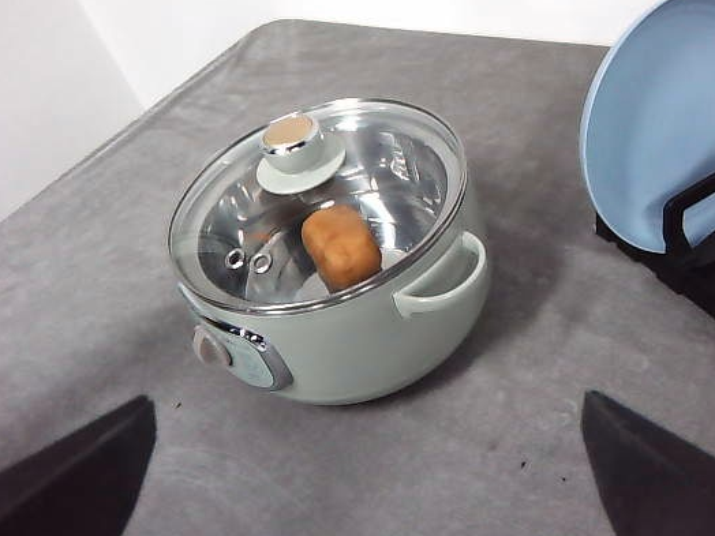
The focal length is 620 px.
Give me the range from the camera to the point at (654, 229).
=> The picture puts the point at (654, 229) at a depth of 48.7 cm.
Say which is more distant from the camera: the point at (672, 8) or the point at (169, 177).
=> Ranking the point at (672, 8) and the point at (169, 177) by depth, the farther comes out as the point at (169, 177).
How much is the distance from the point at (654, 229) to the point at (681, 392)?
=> The point at (654, 229) and the point at (681, 392) sit about 13.0 cm from each other.
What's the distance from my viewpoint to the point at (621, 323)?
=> Looking through the camera, the point at (621, 323) is about 48.3 cm away.
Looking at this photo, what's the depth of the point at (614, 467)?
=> The distance from the camera to the point at (614, 467) is 10.8 cm.
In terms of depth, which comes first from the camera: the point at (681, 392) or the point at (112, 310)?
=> Between the point at (681, 392) and the point at (112, 310), the lens is nearest to the point at (681, 392).
